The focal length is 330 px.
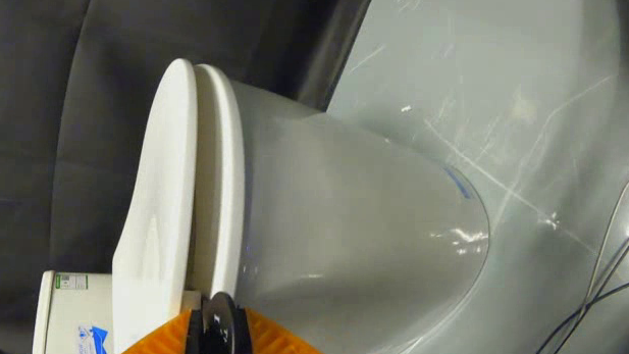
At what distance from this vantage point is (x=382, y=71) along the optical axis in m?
0.649

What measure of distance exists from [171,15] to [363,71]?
0.424m

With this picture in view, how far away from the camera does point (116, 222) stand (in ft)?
2.330

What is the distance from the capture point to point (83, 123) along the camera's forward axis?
565 millimetres

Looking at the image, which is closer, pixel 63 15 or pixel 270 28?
pixel 63 15

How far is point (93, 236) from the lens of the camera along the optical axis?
0.695 meters

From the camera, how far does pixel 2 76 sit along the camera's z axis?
421 millimetres

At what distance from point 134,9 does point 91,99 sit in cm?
23.3

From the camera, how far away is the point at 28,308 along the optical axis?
26.55 inches

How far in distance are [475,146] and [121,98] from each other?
0.657 meters

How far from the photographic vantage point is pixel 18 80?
44.7 centimetres

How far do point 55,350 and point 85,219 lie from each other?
17.07 inches

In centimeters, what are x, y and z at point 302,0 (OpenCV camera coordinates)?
(0.1, -45.9, 67.1)

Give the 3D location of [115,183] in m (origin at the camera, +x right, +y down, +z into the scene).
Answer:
(-0.448, 0.016, 0.664)

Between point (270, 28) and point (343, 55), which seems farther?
point (343, 55)

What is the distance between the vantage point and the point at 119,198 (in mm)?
687

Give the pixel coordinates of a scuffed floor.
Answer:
(498, 73)
